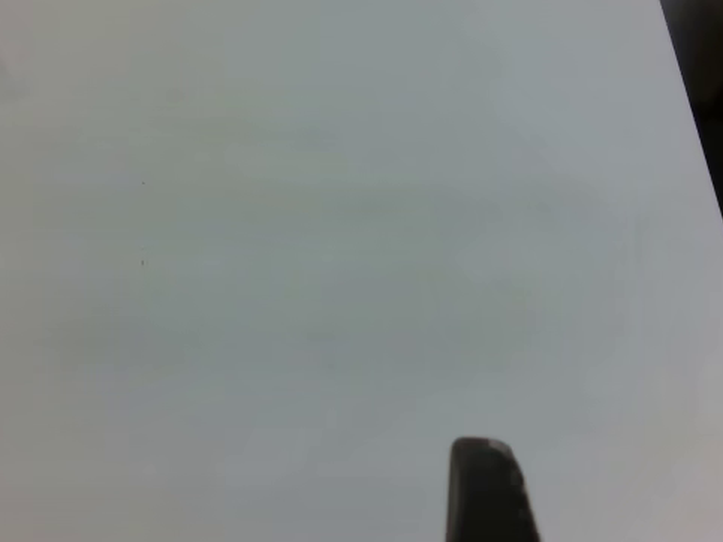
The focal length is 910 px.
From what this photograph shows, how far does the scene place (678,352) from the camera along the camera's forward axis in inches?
20.23

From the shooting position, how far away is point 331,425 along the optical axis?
47.7cm

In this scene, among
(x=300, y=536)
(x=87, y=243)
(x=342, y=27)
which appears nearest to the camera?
(x=300, y=536)

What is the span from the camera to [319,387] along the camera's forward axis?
48.7 cm

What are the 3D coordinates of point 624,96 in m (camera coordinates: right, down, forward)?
(0.169, -0.112, 0.597)

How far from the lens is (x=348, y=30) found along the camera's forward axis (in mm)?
607

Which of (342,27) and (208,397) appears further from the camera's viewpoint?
(342,27)

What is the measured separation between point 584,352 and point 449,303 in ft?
0.253

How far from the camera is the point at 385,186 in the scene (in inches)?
21.70

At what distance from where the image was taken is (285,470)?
18.28 inches

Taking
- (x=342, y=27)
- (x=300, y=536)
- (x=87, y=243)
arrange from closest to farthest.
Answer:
(x=300, y=536) → (x=87, y=243) → (x=342, y=27)

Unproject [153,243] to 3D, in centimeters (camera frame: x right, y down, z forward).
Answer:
(-12.0, -1.6, 52.0)

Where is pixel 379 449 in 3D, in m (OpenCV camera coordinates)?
(0.009, 0.092, 0.474)

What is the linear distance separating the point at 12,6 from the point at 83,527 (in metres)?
0.351

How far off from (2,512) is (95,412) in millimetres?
64

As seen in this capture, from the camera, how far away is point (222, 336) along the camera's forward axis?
19.53 inches

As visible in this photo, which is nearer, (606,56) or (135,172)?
(135,172)

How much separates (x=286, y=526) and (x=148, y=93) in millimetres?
284

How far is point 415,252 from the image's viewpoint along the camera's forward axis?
531 millimetres

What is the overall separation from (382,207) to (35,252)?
20.3cm

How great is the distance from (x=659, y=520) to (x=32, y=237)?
36.9 cm

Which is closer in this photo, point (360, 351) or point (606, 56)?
point (360, 351)

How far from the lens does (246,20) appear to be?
60.5 centimetres
